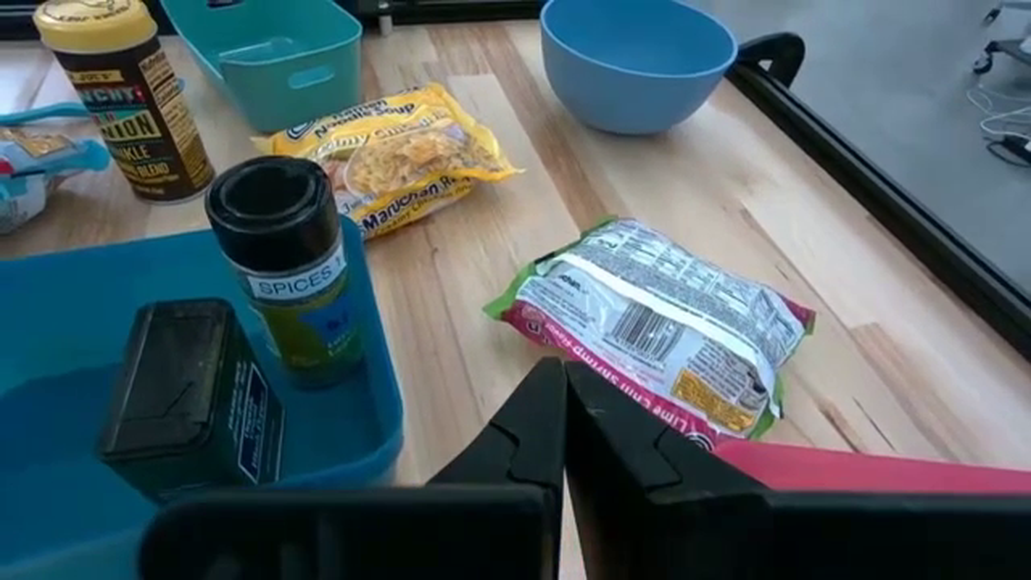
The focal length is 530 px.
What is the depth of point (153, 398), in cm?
16.0
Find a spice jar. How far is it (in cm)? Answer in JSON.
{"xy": [298, 256], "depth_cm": 19.3}
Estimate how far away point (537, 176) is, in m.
0.383
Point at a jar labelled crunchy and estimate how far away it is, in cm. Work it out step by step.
Pixel: (120, 89)
Endpoints: (92, 115), (171, 68)
Size in pixels = sqrt((171 - 92)^2 + (115 - 68)^2) = 92 px
Physical size: about 4.8 cm
Distance from the camera = focal length * physical size / size in pixels = 530 * 4.8 / 92 = 27.7 cm
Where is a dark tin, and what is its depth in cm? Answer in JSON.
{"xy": [184, 395], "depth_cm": 16.2}
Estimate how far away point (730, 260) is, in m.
0.345
